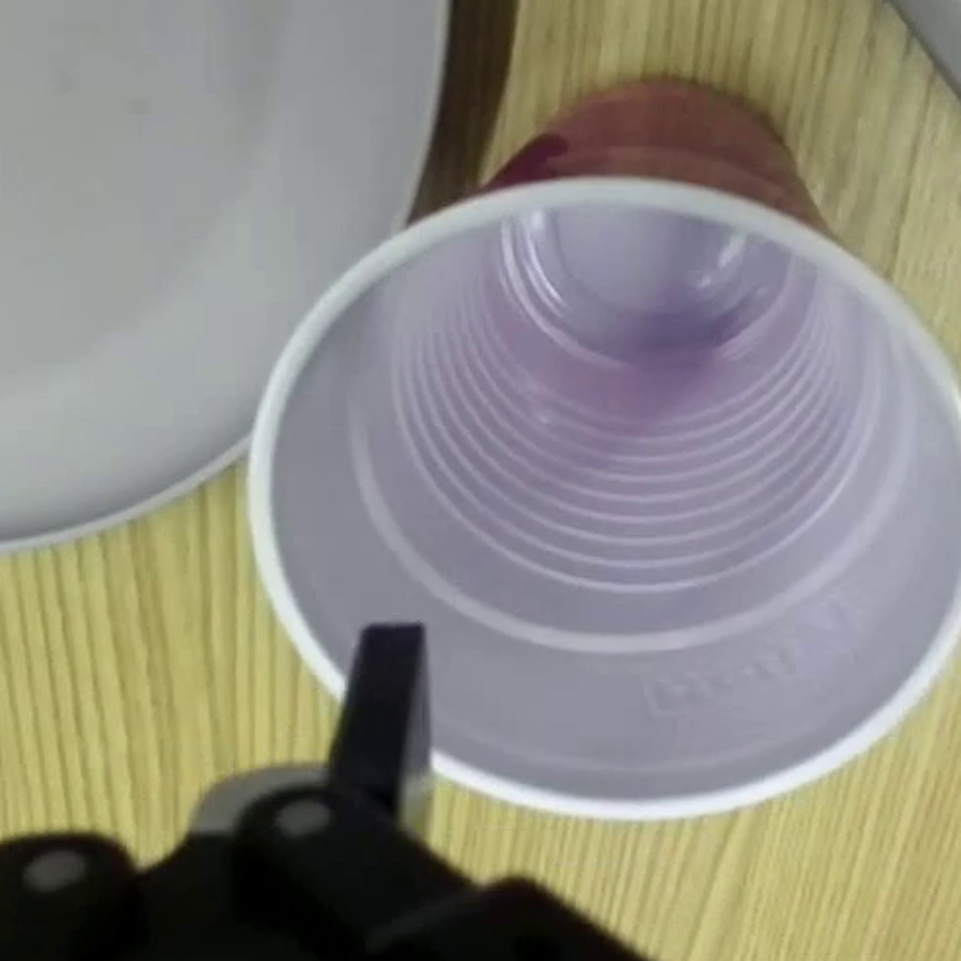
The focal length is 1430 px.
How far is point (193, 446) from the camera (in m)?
0.304
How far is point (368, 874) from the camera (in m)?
0.110
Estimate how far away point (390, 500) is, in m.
0.200
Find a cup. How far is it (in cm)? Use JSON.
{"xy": [615, 463], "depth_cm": 24.2}
